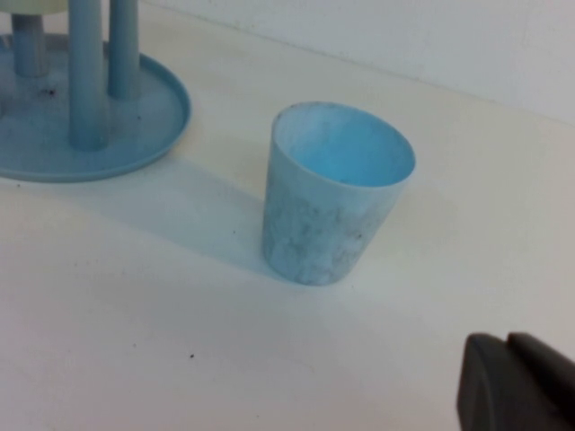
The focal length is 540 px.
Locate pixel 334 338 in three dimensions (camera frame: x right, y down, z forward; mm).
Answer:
(28, 63, 307)

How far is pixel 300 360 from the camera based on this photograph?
291 mm

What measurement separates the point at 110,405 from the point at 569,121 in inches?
22.18

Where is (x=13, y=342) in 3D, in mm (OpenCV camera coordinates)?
(-129, 55, 260)

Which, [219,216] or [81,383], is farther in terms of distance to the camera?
[219,216]

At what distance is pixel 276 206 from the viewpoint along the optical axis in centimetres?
30.1

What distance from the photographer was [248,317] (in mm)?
304

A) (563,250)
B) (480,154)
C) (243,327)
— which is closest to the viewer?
(243,327)

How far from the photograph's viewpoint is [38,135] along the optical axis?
37.5 cm

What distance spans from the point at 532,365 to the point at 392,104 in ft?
1.53

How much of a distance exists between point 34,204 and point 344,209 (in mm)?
187

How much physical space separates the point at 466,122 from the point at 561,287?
21.7 cm

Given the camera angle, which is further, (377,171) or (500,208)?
(500,208)

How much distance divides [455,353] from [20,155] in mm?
298

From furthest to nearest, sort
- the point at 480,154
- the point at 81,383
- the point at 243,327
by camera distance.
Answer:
1. the point at 480,154
2. the point at 243,327
3. the point at 81,383

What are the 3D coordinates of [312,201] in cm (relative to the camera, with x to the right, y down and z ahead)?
(1.4, -1.3, 28.0)

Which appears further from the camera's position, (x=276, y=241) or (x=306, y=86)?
(x=306, y=86)

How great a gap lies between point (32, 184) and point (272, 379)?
7.60 inches

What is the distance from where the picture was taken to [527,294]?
0.37 meters

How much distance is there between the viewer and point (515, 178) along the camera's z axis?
487 millimetres

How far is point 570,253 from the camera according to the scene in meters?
0.42

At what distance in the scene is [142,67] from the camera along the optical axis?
473 mm

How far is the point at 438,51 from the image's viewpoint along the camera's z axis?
572 mm
